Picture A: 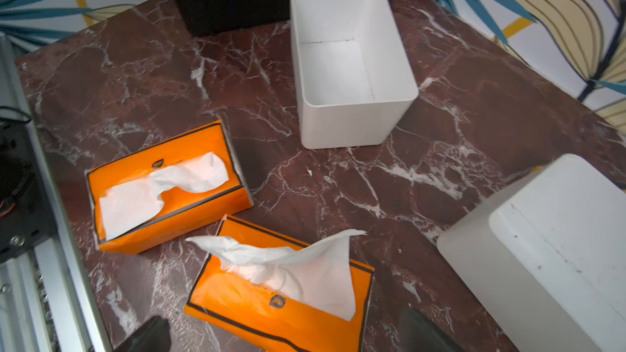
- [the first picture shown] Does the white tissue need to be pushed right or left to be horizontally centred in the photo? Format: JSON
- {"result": "right"}
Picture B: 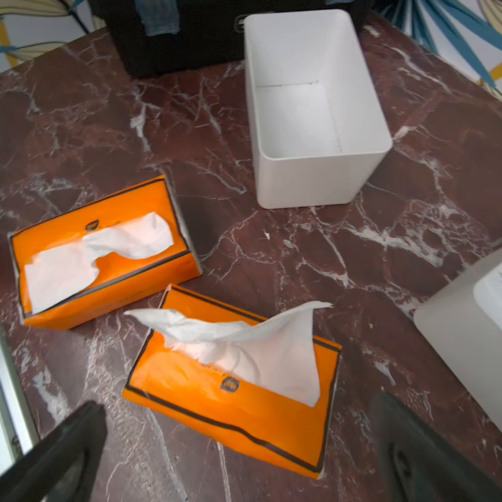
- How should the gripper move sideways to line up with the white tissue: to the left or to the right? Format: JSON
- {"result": "left"}
